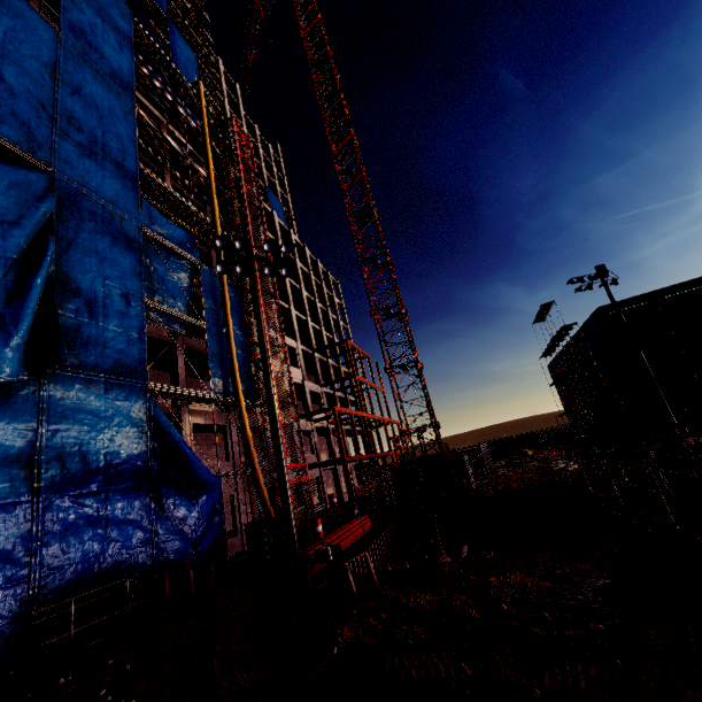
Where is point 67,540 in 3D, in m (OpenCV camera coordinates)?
(-8.43, 5.59, 10.68)

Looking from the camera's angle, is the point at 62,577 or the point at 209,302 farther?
the point at 209,302

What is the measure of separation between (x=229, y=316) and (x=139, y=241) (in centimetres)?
608

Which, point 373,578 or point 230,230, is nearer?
point 373,578

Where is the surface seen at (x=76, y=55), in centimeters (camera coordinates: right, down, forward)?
(-1291, -1378, 1680)

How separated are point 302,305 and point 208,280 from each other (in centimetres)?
2016

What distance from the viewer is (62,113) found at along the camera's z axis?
49.5 feet

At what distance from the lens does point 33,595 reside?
31.4 ft

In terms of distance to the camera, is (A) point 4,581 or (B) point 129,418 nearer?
(A) point 4,581

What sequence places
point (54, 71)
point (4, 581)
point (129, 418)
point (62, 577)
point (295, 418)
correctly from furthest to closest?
point (295, 418), point (54, 71), point (129, 418), point (62, 577), point (4, 581)

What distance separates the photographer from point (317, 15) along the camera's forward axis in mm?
41214

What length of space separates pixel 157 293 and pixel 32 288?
6.73m

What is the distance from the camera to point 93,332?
13473 millimetres

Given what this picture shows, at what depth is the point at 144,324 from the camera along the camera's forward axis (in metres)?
15.9

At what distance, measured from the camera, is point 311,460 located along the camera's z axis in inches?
1249

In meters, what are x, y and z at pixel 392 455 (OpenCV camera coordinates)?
(4.54, 12.11, 42.73)

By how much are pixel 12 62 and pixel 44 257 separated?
8.36 meters

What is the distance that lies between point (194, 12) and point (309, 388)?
49291 mm

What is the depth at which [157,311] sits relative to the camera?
57.9 ft

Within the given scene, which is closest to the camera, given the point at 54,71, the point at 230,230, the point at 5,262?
the point at 5,262

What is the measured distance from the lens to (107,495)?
12.2m

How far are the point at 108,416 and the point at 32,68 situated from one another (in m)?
14.3

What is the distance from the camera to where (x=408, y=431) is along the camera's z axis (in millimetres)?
27835
